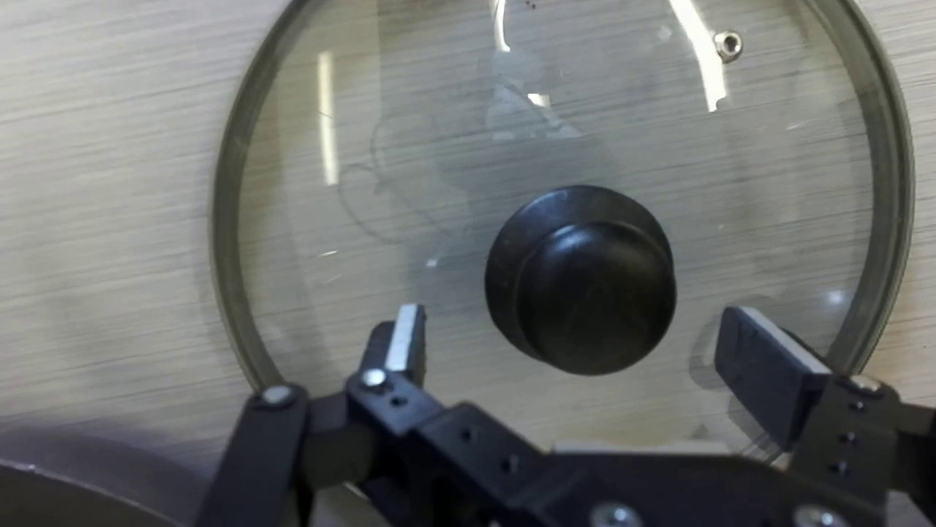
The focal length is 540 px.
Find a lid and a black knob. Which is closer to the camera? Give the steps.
Lid: at (427, 110), depth ≈ 19.0 cm
Black knob: at (580, 280), depth ≈ 14.7 cm
Compare the depths: 14.7 < 19.0
Answer: black knob
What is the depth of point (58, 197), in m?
0.194
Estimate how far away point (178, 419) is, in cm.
21.8
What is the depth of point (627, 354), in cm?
15.4
